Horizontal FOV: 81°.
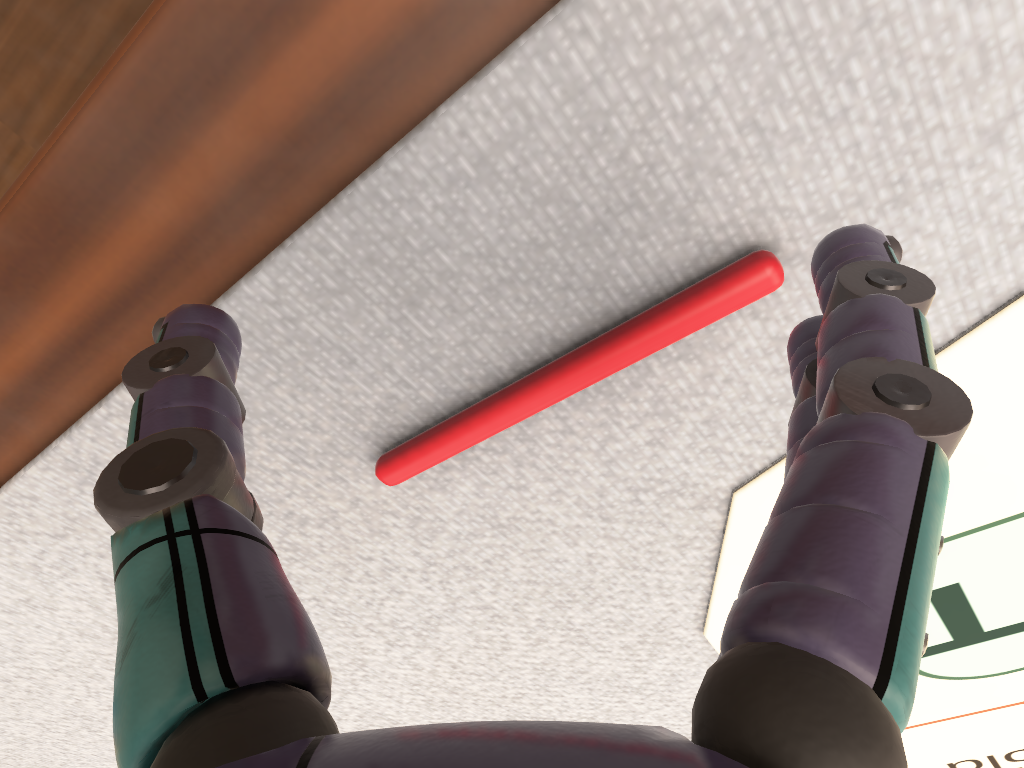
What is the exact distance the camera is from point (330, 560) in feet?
0.755

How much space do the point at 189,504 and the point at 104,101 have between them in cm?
11.8

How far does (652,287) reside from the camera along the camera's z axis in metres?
0.151

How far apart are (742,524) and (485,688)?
0.168m

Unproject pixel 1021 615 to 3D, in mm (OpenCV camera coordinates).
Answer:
(208, 95, 243)

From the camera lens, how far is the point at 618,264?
0.483 ft

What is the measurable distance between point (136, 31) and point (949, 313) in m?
0.202

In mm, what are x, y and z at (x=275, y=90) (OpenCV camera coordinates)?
(-51, -64, 129)

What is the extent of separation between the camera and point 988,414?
0.173 m

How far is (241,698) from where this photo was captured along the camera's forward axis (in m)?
0.045

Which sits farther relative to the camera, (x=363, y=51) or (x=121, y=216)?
(x=121, y=216)

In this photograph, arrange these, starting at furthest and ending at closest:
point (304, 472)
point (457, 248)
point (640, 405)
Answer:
point (304, 472) > point (640, 405) > point (457, 248)

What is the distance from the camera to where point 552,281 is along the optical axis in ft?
0.494

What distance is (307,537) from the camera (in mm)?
221

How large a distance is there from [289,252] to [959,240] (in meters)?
0.162

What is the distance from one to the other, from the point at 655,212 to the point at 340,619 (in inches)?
8.48

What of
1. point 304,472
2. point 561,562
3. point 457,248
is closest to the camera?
point 457,248

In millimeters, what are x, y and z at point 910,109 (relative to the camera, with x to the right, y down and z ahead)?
(83, -57, 123)

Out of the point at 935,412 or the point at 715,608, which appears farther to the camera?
the point at 715,608

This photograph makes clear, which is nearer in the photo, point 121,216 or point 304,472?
point 121,216

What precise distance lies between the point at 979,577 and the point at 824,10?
21.9 centimetres

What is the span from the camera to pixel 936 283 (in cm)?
14.9

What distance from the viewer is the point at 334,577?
23.8 cm
